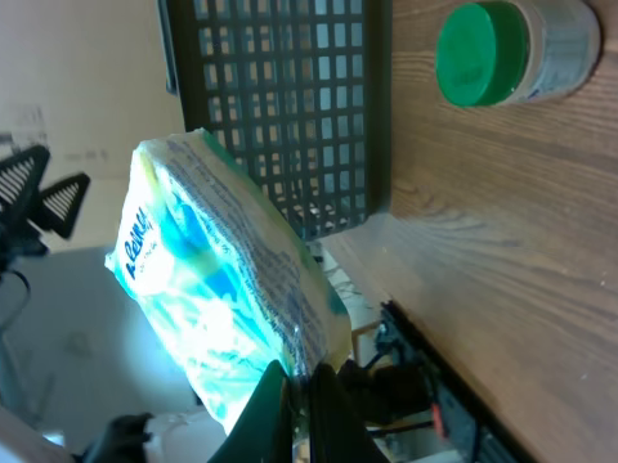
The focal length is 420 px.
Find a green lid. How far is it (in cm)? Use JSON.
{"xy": [483, 37], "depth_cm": 25.8}
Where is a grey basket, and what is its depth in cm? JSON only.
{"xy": [280, 62], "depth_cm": 47.8}
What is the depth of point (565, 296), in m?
0.33
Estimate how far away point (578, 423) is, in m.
0.34
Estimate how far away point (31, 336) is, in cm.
281.3
